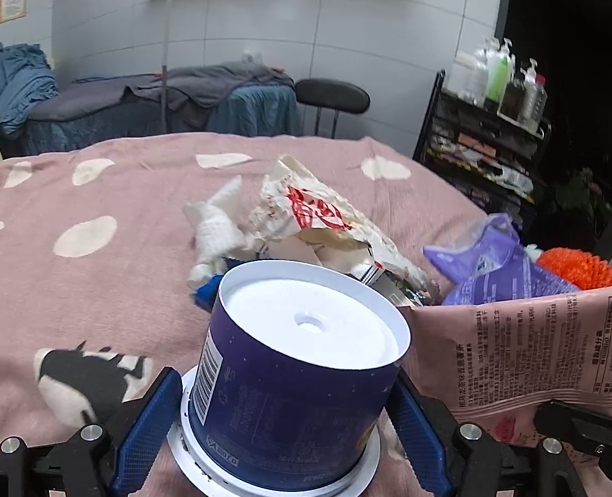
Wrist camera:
Along the viewing direction, how far away is the crumpled paper bag at pixel 322,219?
A) 27.3cm
B) 17.8cm
B
Which one is more in the foreground, pixel 258,94 or the upside-down blue tub at pixel 297,352?
A) the upside-down blue tub at pixel 297,352
B) pixel 258,94
A
depth from camera for pixel 183,169
A) 9.3cm
B) 17.9cm
C) 66.5cm
D) 34.5cm
D
dist the upside-down blue tub at pixel 297,352 to the crumpled paper bag at pixel 322,219?
A) 11.2cm
B) 17.9cm
A
Please compute the straight-line distance between pixel 258,94 and pixel 418,181.
A) 79.0cm
B) 126.4cm
A
Work out how far pixel 142,58 is from the camera's viewpoint.
A) 73.9cm
B) 149.6cm
B
How far into the scene is pixel 237,346, counting from the camera?
A) 7.8cm
B) 12.9cm
C) 21.2cm
D) 4.7cm
A
